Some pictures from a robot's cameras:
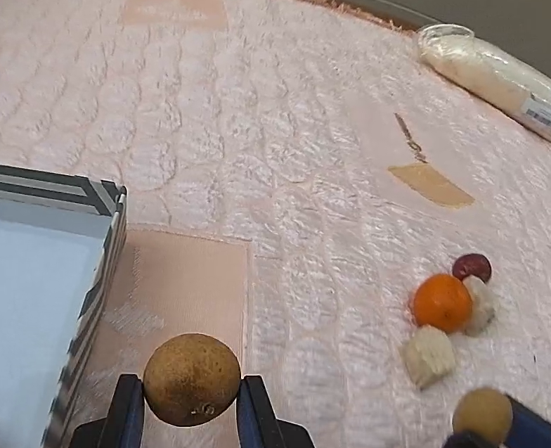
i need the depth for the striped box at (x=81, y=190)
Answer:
~17.2 cm
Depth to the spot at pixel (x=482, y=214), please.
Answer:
~30.7 cm
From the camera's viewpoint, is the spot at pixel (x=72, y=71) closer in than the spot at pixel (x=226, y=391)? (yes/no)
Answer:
no
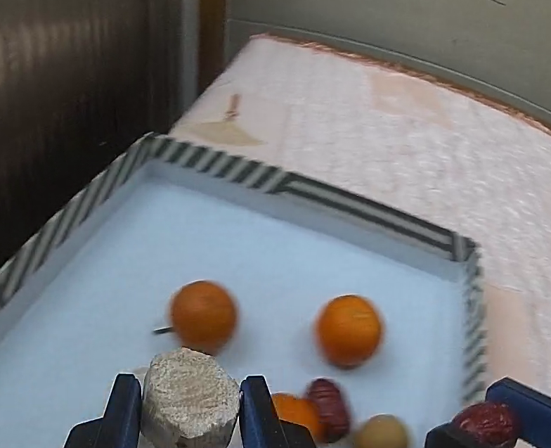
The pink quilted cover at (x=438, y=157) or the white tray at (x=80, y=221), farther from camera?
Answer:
the pink quilted cover
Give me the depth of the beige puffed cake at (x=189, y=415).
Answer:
~10.3 cm
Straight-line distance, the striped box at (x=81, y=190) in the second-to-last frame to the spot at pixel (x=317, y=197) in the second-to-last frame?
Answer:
~13.6 cm
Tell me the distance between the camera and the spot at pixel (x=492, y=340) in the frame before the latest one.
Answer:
~22.8 cm
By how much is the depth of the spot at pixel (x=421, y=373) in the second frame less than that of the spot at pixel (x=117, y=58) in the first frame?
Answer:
9.6 cm
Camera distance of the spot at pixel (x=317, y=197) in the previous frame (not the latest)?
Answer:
~25.6 cm
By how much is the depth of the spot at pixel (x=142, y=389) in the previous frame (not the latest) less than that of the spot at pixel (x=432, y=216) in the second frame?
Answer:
21.8 cm
